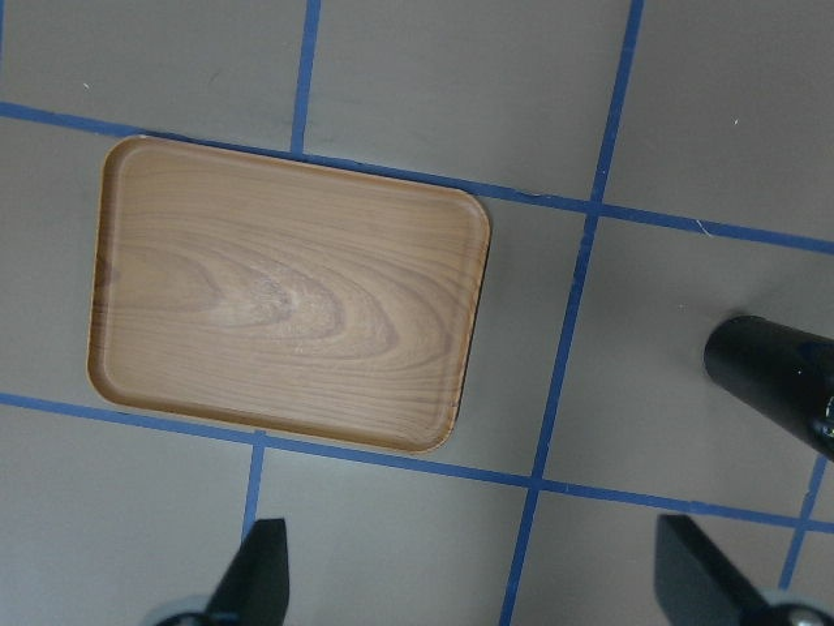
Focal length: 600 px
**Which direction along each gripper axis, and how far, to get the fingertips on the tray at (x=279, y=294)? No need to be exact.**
Left by 13 centimetres; up by 4 centimetres; forward by 34 centimetres

